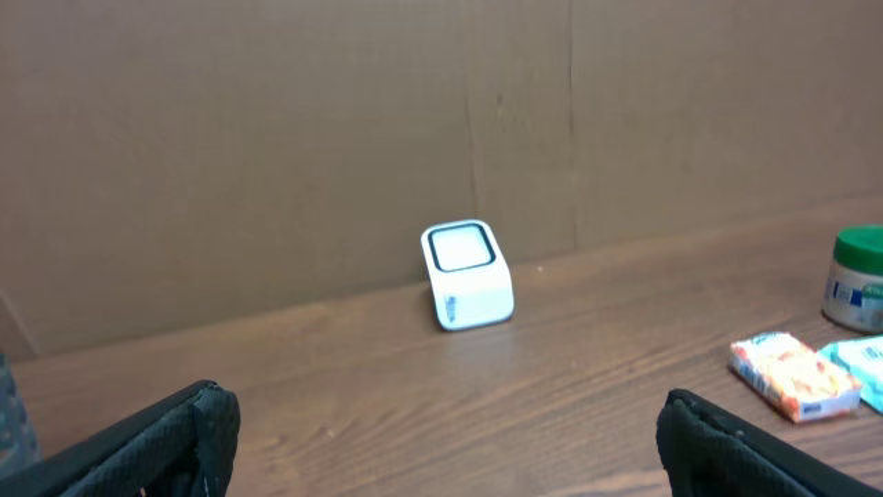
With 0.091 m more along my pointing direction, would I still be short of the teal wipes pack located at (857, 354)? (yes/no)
Yes
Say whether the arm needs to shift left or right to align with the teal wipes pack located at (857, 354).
The teal wipes pack located at (857, 354)? right.
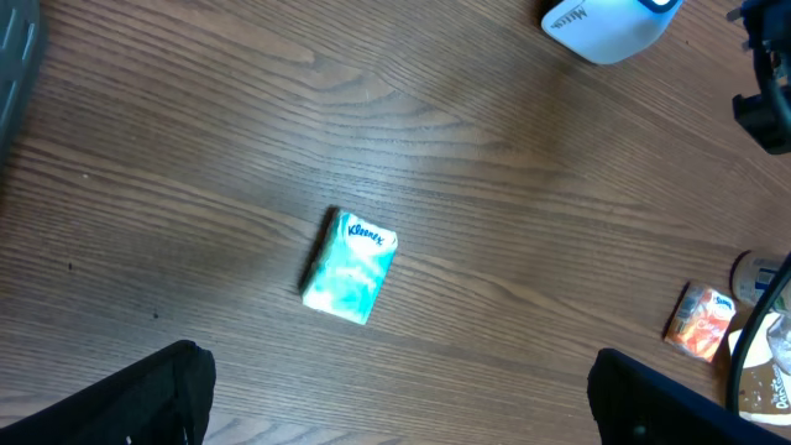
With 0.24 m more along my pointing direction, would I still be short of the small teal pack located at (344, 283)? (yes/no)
No
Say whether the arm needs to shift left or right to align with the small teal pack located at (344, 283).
The small teal pack located at (344, 283)? left.
